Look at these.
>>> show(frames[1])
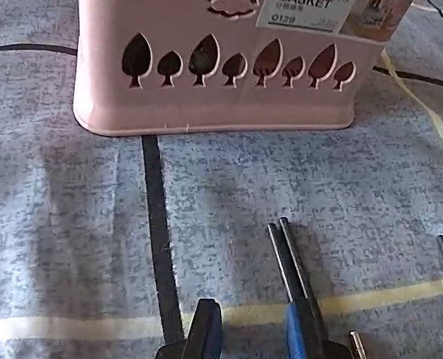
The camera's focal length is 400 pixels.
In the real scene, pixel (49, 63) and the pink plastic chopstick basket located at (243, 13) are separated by 11 cm, point to point.
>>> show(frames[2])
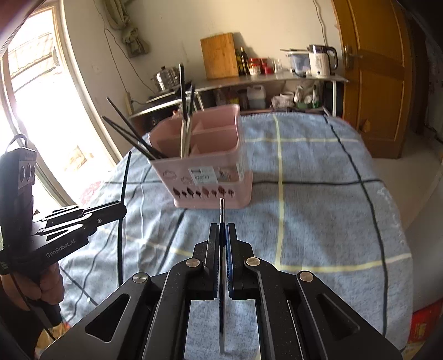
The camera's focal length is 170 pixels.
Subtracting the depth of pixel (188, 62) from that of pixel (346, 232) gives -116 cm.
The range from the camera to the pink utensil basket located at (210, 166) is 24 cm.
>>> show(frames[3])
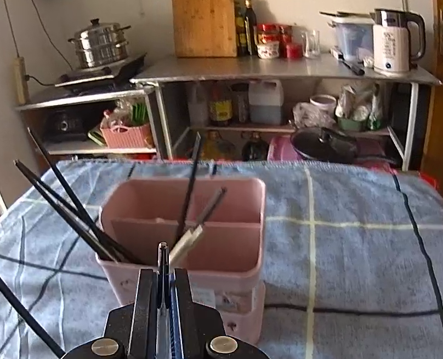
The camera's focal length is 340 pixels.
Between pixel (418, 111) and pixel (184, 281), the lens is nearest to pixel (184, 281).
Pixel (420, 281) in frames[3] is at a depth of 35 cm.
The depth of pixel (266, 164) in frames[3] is 62 cm.
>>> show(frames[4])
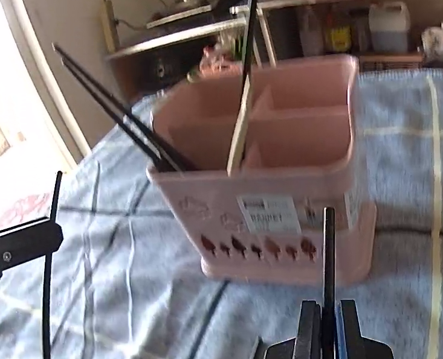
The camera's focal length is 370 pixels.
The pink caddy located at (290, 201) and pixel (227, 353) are 12 cm apart.
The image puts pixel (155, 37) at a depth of 146 cm.
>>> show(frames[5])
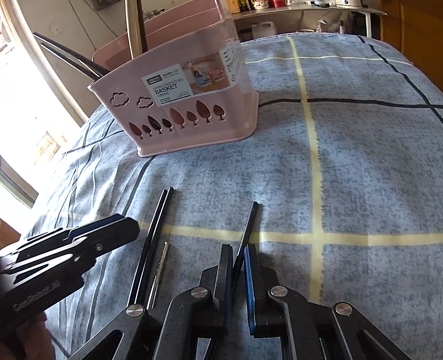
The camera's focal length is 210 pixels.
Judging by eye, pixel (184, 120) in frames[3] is 164 cm from the camera.
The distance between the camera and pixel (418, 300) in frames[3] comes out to 33 cm.
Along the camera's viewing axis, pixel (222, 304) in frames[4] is 29 cm out.
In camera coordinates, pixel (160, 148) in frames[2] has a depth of 28 cm.
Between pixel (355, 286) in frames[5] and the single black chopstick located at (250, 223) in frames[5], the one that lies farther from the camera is the single black chopstick located at (250, 223) in frames[5].
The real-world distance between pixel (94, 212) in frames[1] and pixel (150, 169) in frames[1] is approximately 3 cm.
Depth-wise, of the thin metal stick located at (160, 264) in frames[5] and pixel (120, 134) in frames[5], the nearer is the thin metal stick located at (160, 264) in frames[5].
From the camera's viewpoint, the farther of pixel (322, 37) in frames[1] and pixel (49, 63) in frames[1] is pixel (49, 63) in frames[1].
